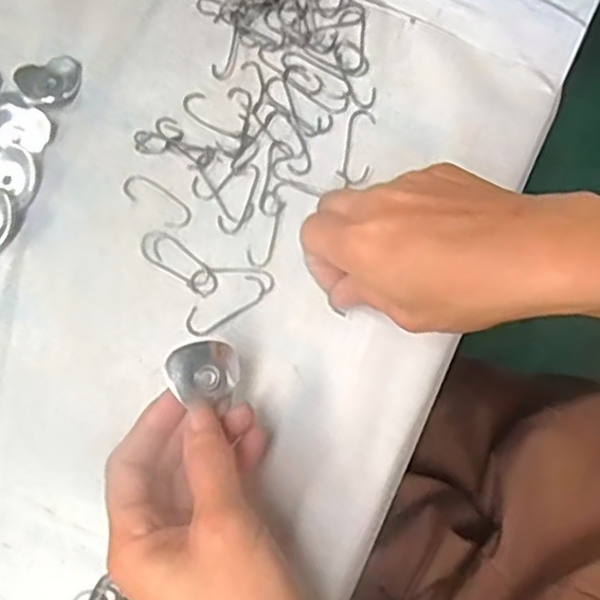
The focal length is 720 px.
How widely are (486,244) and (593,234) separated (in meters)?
0.04

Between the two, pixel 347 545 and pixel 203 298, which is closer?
pixel 347 545

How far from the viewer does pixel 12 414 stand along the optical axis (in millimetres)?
353

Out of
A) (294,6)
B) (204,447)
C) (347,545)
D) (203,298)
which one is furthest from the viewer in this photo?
(294,6)

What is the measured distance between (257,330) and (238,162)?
95 mm

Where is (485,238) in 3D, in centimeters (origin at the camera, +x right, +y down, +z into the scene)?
(7.1, -2.3, 27.9)

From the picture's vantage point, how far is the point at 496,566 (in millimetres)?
390

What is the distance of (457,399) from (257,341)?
20.8cm

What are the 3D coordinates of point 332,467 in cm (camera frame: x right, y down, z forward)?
(1.6, 8.0, 34.3)

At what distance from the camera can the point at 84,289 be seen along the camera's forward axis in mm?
370

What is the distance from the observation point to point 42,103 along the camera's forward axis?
0.39 metres

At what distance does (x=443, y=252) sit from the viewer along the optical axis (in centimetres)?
28.5

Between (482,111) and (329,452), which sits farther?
(482,111)

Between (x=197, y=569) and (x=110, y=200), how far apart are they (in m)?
0.21

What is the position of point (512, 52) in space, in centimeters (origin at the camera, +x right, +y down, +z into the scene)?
(11.8, -13.7, 40.9)

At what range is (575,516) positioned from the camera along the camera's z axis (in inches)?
15.49

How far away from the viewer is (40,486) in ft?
1.13

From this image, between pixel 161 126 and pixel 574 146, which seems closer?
pixel 161 126

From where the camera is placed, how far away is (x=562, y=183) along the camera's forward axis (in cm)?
136.6

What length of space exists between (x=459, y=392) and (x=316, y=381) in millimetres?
193

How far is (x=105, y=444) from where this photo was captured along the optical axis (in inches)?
13.78

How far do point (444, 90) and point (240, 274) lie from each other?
0.15 m

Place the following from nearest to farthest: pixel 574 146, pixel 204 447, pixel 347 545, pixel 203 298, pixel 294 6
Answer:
pixel 204 447
pixel 347 545
pixel 203 298
pixel 294 6
pixel 574 146
